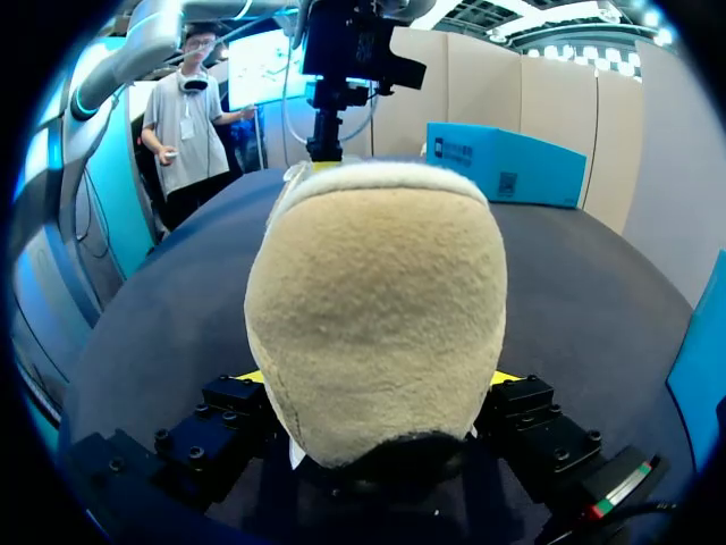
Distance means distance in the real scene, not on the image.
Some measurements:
Going straight from the spot at pixel [344, 127] to the spot at pixel [246, 160] covers 896 millimeters.
The range from the camera to the spot at pixel [529, 283] is 203 millimeters.
distance from the spot at pixel [203, 161] to the spot at pixel [236, 225] is roughly 976 millimeters
Given the spot at pixel [382, 433] and the spot at pixel [246, 160], the farther one from the lens is the spot at pixel [246, 160].
Comparing how far the spot at pixel [236, 225] and the spot at pixel [461, 228] are from the camera, the farther is the spot at pixel [236, 225].
Seen from the camera, the spot at pixel [203, 161] lies at a depth of 856 millimeters.
A straight line from the spot at pixel [461, 228] to the spot at pixel [382, 433] would be 55 millimeters long.
In this image, the depth of the spot at pixel [344, 127] is roughly 1655 millimeters.
